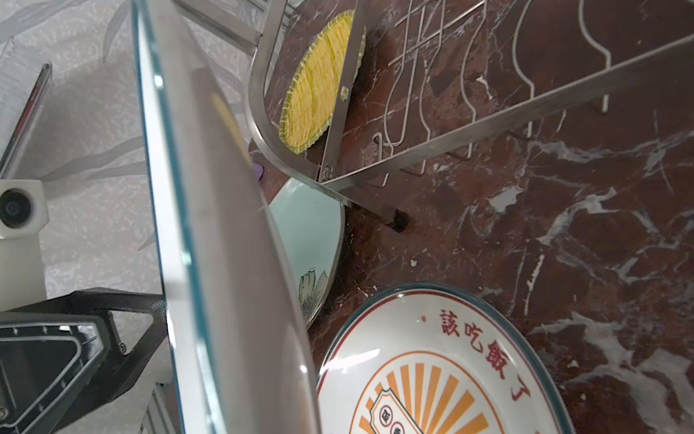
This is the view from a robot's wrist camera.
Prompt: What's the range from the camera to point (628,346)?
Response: ~195 mm

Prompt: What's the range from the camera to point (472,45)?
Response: ~345 mm

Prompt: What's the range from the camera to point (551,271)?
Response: ~234 mm

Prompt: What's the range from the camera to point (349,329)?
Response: ~311 mm

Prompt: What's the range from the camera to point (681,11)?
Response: ~229 mm

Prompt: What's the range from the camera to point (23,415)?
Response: ~176 mm

